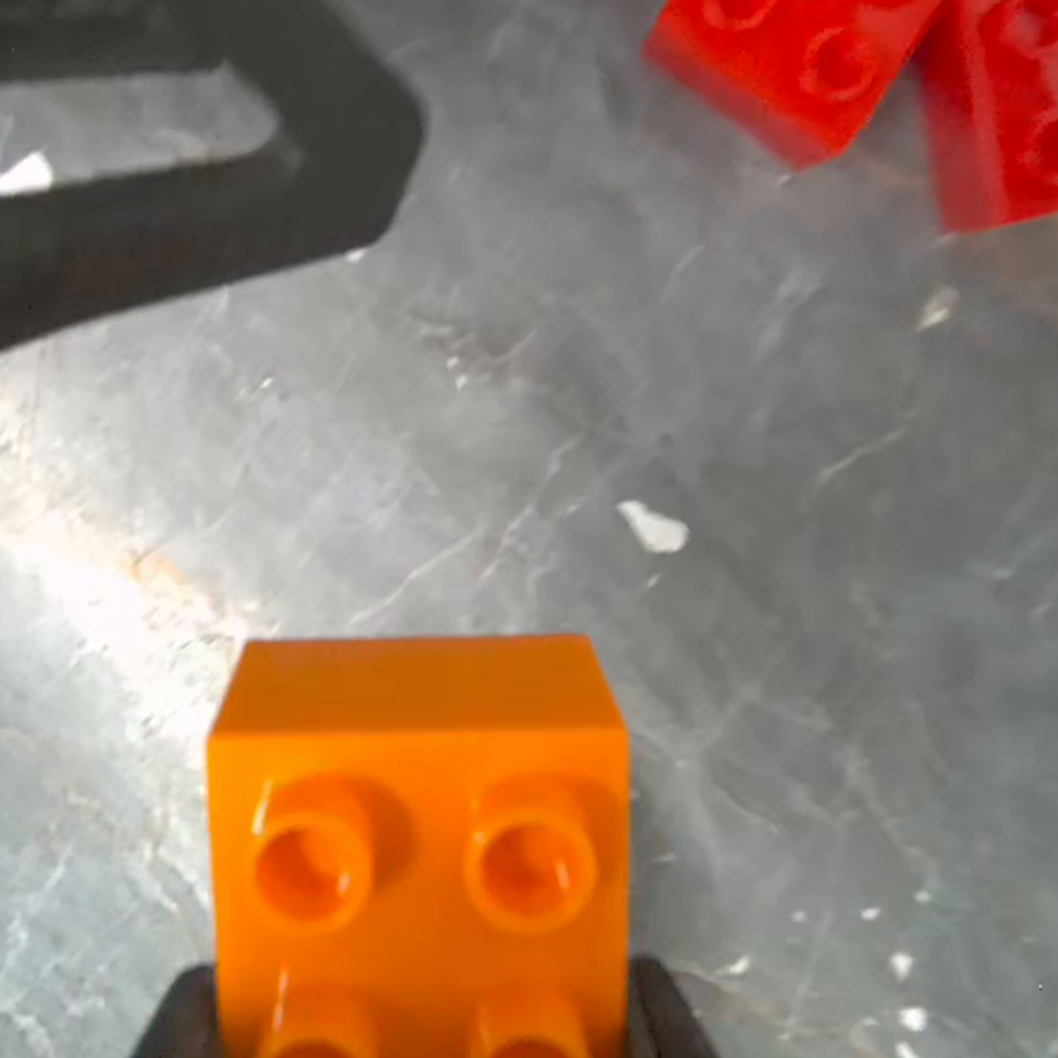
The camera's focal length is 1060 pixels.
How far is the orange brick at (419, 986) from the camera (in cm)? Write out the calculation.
Actual span ≈ 3.2 cm
Opposite edges: (217, 988), (627, 985)
Span in the image = √((627 − 217)² + (988 − 985)²) = 410 px
Distance = focal length × actual span ÷ span in the image = 1060 × 3.2 ÷ 410 = 8.3 cm
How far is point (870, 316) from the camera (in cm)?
16.6
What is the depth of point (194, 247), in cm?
9.8
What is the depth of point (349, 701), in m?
0.085
